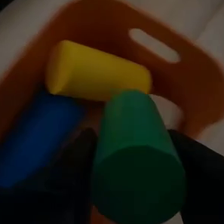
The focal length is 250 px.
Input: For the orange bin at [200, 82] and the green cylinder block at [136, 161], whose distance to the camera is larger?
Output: the orange bin
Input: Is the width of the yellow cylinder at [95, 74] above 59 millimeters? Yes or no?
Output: no
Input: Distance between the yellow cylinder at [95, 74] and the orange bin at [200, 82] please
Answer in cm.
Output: 5.9 centimeters
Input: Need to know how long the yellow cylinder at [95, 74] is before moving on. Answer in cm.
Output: 5.9 centimeters
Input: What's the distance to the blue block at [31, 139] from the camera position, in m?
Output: 0.129 meters
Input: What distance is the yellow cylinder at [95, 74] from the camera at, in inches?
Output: 5.0 inches
